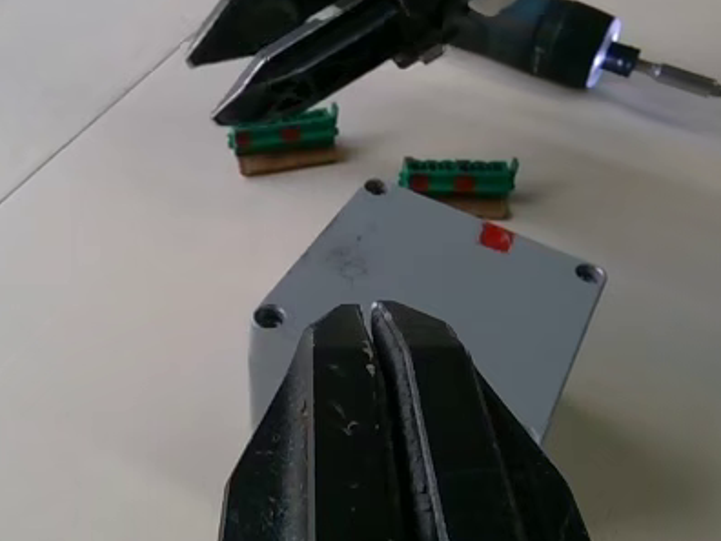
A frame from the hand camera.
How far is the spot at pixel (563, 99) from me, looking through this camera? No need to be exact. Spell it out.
Three hundred seventy-five millimetres.

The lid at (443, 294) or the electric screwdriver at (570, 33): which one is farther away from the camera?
The electric screwdriver.

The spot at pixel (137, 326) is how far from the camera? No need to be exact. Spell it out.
Two hundred forty-five millimetres.

